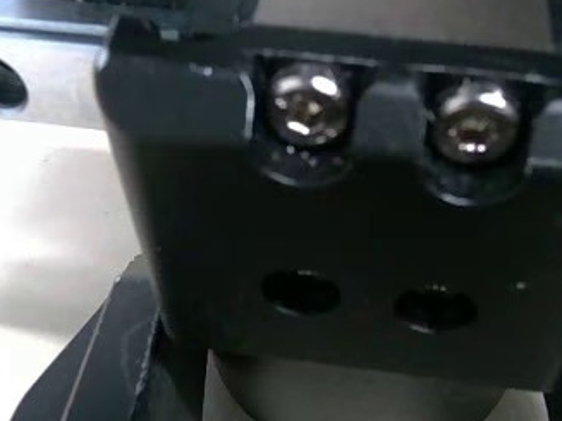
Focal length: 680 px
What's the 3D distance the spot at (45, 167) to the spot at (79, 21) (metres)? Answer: 0.075 metres
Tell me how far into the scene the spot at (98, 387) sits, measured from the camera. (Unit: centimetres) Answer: 6.3 centimetres
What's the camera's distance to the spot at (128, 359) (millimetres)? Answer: 65 millimetres
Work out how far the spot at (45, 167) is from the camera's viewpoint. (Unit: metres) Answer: 0.125 metres
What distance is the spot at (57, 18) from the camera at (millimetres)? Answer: 56 millimetres
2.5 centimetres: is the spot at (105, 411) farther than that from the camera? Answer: yes
